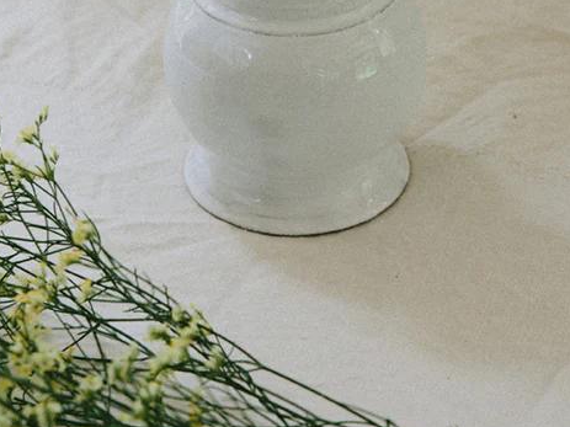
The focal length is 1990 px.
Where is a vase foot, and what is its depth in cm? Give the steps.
Position in the image: (297, 195)
Opposite edges: (191, 195), (405, 187)
Size in the image = √((405 - 191)² + (195 - 187)²) = 214 px
Real size ≈ 11.2 cm
Depth = focal length × real size / size in the image = 1990 × 11.2 / 214 = 104.1 cm
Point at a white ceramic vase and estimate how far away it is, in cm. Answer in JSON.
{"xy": [293, 9], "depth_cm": 99.1}
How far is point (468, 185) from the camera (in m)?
1.062
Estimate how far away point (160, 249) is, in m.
1.026
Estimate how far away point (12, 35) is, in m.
1.208
